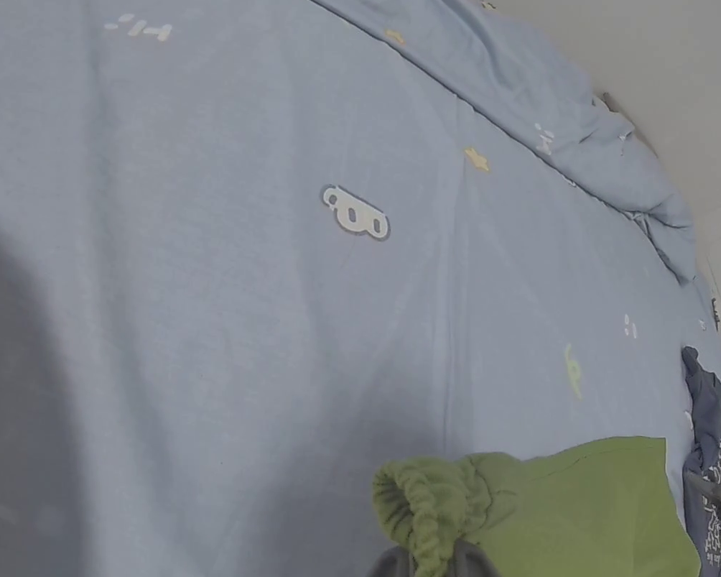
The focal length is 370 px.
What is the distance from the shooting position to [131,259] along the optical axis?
175 millimetres

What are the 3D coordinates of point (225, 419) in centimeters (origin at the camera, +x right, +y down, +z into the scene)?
(-6.3, 5.7, 16.1)

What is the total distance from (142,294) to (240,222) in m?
0.068

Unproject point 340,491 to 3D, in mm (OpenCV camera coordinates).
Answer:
(-13, 99, 167)

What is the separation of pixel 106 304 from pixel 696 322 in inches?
40.32

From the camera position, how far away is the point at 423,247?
0.276m

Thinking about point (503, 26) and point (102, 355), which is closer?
point (102, 355)

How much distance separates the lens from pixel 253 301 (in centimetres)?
19.5

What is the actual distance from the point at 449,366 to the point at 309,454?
0.363 feet

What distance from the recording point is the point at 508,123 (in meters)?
0.457

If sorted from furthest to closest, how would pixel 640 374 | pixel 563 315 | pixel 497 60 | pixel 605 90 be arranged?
pixel 605 90, pixel 497 60, pixel 640 374, pixel 563 315

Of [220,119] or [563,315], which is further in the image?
[563,315]

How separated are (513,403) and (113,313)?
0.254 meters

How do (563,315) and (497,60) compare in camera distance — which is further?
(497,60)

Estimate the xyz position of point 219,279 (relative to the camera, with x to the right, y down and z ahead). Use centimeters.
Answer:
(-7.3, -0.6, 19.2)

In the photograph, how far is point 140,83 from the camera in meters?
0.224

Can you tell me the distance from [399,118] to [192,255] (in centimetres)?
23.7

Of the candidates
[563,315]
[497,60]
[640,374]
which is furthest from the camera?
[497,60]

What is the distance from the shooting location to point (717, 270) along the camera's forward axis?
2.805 ft

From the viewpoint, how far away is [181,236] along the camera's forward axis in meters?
0.193

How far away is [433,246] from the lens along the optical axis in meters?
0.281

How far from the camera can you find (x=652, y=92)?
46.08 inches

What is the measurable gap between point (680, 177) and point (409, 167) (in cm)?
157.0
